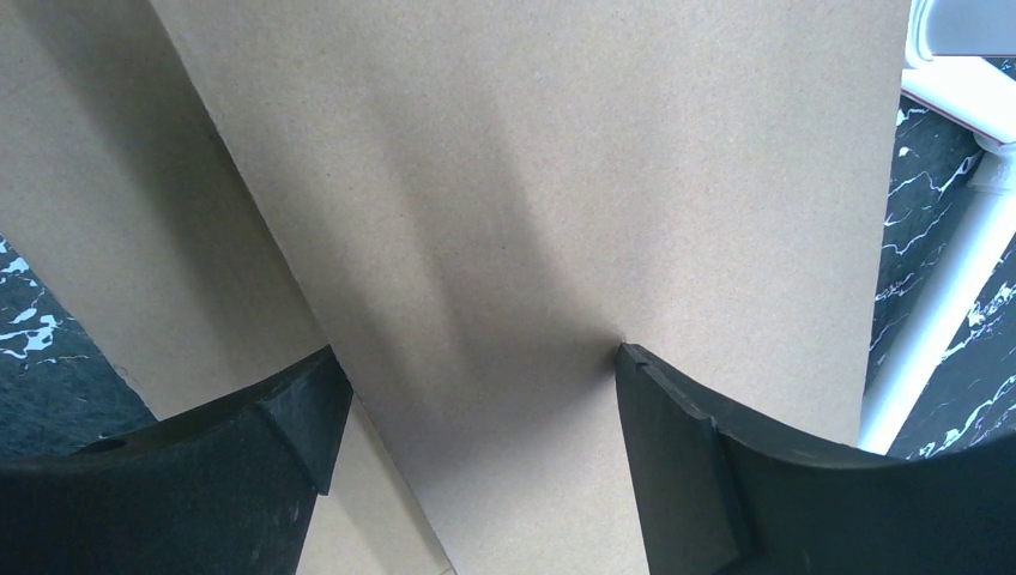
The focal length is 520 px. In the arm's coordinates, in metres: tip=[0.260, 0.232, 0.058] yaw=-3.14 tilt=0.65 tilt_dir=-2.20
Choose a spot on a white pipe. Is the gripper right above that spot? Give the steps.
White pipe: pixel (985, 230)
Going straight down, the gripper lands at: (481, 354)
Error right in the picture ≈ 0.315 m
Error up in the picture ≈ -0.002 m
Picture right, in the arm's axes = (cos(yaw), sin(yaw)) = (cos(-3.14), sin(-3.14)) = (-1.000, -0.002)
Picture up, in the arm's axes = (-sin(yaw), cos(yaw)) = (0.002, -1.000)
Move = error right * picture right + error up * picture up = 0.315 * (-1.000, -0.002) + (-0.002) * (0.002, -1.000) = (-0.315, 0.001) m
New position = tip + move = (0.260, 0.232) + (-0.315, 0.001) = (-0.055, 0.233) m
Distance to move = sqrt((-0.315)^2 + 0.001^2) = 0.315 m
Lined up (within 0.02 m)? 0.315 >= 0.02, so no
